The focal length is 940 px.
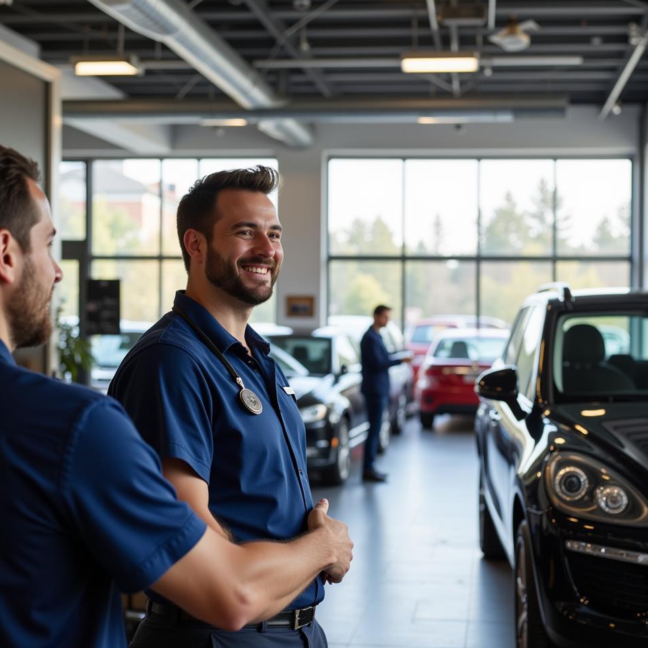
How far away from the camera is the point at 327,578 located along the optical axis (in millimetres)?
1979

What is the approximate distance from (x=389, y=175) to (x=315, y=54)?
17.2 ft

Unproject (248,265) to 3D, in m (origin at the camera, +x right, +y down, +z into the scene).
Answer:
(-0.18, -0.14, 2.22)

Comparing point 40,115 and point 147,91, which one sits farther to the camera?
point 147,91

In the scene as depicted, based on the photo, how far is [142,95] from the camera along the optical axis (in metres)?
16.4

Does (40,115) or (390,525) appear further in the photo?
(40,115)

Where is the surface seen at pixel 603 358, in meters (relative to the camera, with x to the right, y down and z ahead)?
(1.37, 0.17, 4.64)

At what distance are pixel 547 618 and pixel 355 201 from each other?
15.3m

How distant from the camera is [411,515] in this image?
7889 millimetres

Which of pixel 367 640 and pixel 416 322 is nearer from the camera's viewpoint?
pixel 367 640

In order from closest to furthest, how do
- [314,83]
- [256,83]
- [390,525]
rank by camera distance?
[390,525]
[256,83]
[314,83]

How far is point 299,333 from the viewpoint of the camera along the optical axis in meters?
10.1

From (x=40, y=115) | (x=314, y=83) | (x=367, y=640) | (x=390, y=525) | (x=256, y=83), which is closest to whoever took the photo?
(x=367, y=640)

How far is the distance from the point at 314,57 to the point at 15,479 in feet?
42.6

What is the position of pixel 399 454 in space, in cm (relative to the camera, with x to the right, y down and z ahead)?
(92, 159, 1152)

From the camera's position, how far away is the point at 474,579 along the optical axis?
19.1ft

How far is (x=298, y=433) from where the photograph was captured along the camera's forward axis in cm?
222

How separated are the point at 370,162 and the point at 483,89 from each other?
10.3 feet

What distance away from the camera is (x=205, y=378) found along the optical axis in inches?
76.7

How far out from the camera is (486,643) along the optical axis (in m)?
4.69

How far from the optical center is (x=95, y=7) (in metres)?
11.2

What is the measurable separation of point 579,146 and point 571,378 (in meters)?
13.7

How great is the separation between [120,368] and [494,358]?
11968 millimetres
